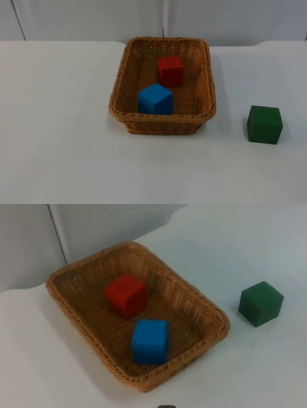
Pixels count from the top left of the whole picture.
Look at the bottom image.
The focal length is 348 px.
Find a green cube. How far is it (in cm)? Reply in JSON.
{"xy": [261, 303], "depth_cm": 57.3}
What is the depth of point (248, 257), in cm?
73.0
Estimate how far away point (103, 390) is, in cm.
53.3
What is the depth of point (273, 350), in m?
0.57
